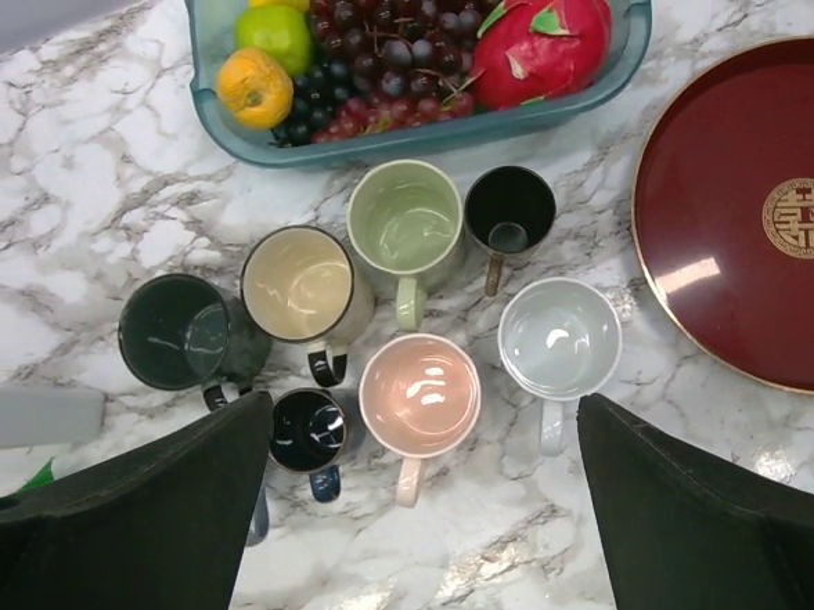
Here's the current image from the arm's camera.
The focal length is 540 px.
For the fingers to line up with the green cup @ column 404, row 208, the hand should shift 3 centimeters to the left.
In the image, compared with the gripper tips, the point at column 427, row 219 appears higher.
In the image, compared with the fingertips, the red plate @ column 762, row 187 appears higher.
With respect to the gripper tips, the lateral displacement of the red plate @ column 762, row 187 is 28 centimeters to the right.
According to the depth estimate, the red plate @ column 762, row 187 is 46 centimeters from the camera.
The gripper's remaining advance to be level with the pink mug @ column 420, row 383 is 17 centimeters.
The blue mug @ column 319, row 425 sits 29 centimeters from the gripper's fingertips.
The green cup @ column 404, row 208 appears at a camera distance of 47 centimeters.
